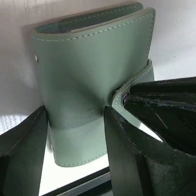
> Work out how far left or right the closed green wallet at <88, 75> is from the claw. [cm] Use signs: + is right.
+0.8
